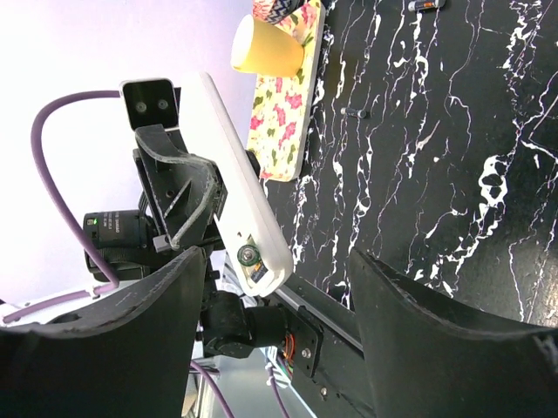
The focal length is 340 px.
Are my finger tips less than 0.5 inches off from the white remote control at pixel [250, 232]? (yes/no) no
